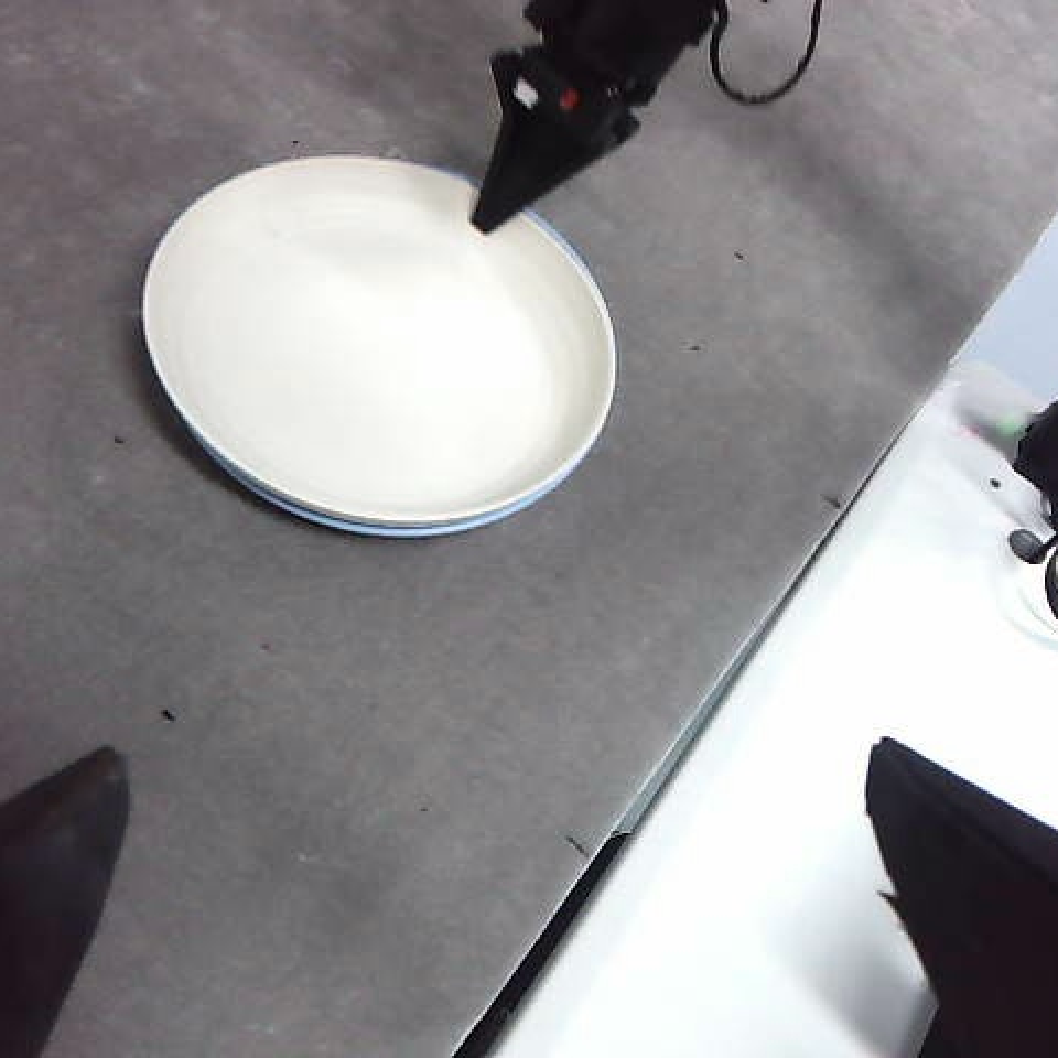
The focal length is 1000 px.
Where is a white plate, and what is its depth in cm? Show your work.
Location: (393, 369)
Edges: (151, 269), (603, 420)
Span in the image = sqrt((603 - 151)^2 + (420 - 269)^2) = 477 px
Real span: about 20.5 cm
Distance = focal length * real span / span in the image = 1000 * 20.5 / 477 = 43.0 cm
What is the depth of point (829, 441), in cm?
51.0
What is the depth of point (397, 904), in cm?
35.2
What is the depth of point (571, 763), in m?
0.39
